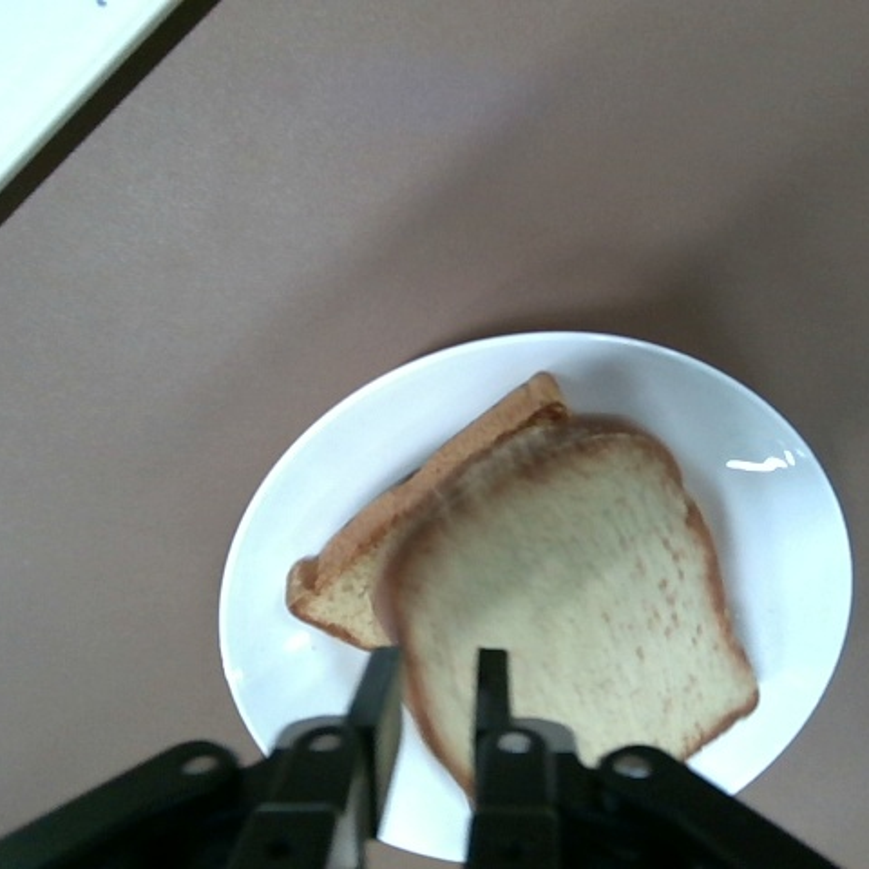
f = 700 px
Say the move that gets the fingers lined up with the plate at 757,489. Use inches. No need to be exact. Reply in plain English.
Roughly 4 in right and 1 in up.

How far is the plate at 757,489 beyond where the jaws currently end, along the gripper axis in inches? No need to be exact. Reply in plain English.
About 3 in.

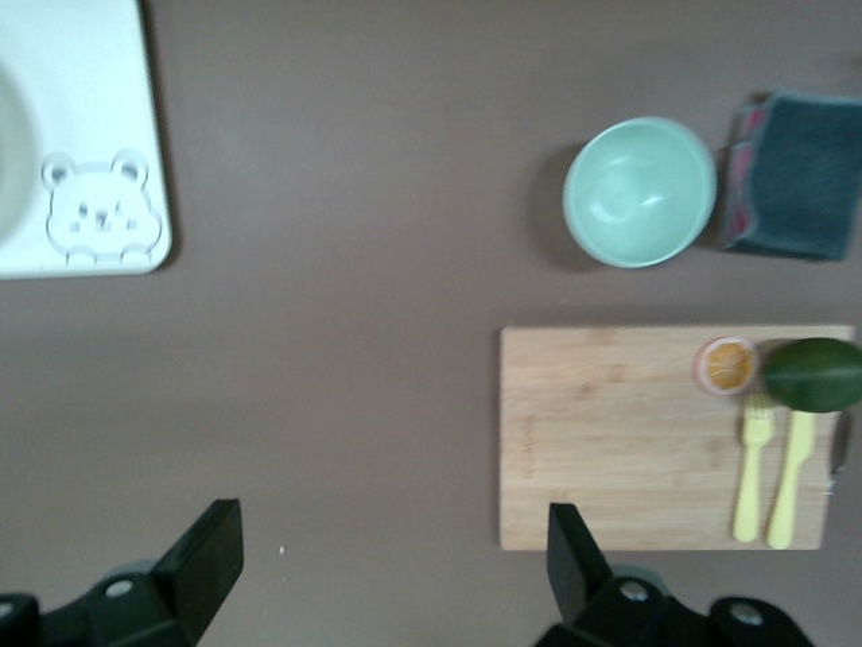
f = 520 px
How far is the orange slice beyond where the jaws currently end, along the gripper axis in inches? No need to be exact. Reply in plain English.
About 13 in.

